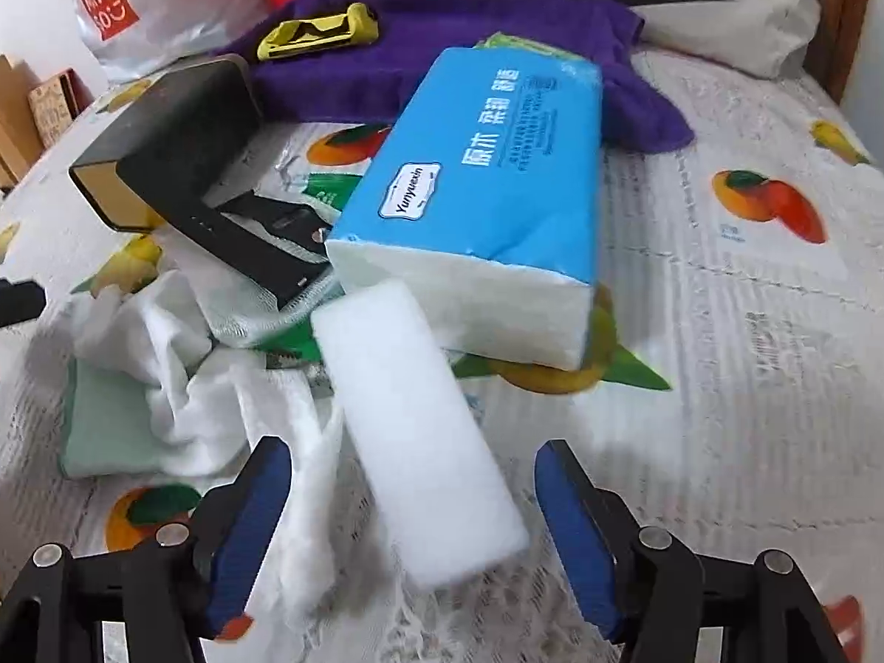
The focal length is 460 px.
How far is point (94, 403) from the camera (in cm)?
17.5
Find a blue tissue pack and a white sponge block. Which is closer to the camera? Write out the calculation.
Blue tissue pack: pixel (474, 204), depth ≈ 13.9 cm
White sponge block: pixel (449, 511), depth ≈ 11.0 cm
Comparison: 11.0 < 13.9
Closer to the camera: white sponge block
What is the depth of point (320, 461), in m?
0.16
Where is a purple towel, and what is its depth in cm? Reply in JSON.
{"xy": [355, 84], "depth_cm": 25.6}
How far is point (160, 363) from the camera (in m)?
0.15
